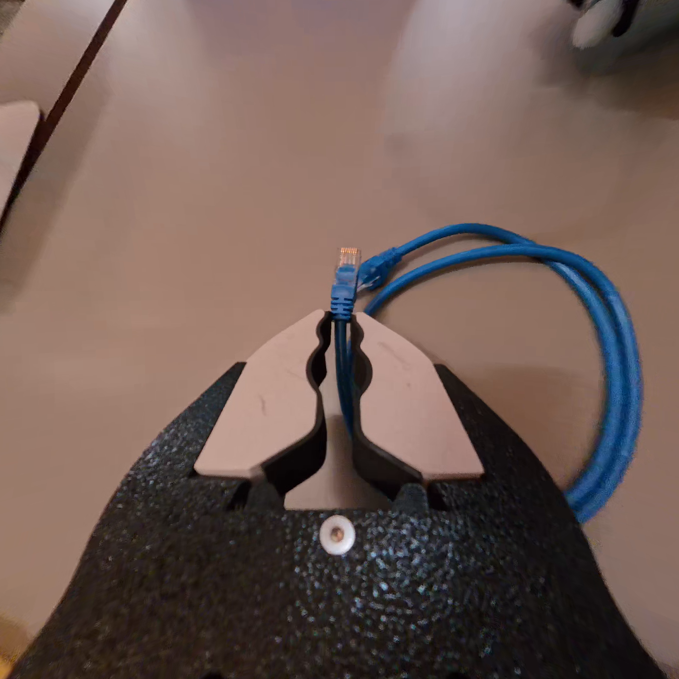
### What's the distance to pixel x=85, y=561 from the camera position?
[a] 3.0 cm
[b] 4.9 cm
[b]

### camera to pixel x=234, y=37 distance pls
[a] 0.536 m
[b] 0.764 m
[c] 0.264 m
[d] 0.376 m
[c]

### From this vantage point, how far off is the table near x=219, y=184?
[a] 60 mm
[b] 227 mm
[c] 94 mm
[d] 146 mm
[b]

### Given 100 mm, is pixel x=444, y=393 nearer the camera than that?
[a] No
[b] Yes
[b]

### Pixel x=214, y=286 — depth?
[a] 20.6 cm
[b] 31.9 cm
[a]

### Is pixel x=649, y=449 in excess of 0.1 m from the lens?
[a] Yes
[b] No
[a]

